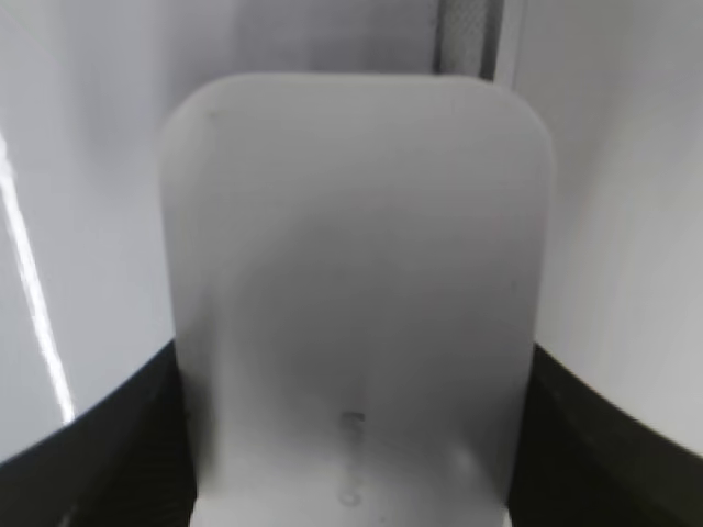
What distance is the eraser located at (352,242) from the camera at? 3.6 inches
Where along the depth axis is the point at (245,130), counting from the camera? 3.3 inches
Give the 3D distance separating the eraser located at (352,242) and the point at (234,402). 1.5 inches
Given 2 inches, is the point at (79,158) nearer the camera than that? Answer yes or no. No
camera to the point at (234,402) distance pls 3.9 inches
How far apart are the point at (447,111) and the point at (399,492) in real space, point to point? 2.8 inches
